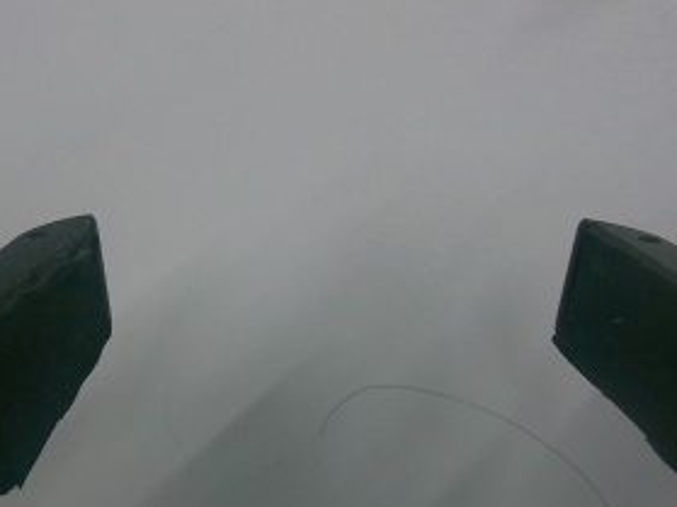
Q: What's the depth to pixel <81, 493>? Round it. Don't use digits.
A: eleven centimetres
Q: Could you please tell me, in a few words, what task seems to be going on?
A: No clear task is visible.
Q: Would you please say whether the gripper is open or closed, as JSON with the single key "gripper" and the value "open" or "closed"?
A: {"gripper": "open"}
Q: Estimate the camera's range to the hair at <474, 406>. Round it. Don't use digits.
A: twelve centimetres
Q: What's the camera depth reading for pixel <522, 369>? Round it. Don't use digits.
A: twelve centimetres
Q: Measure how far pixel <556, 374> and the hair at <474, 406> are from each other. Round it. Don't use digits.
A: two centimetres
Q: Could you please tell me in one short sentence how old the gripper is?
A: I'm sorry, but I can't tell the gripper's age from this photo.
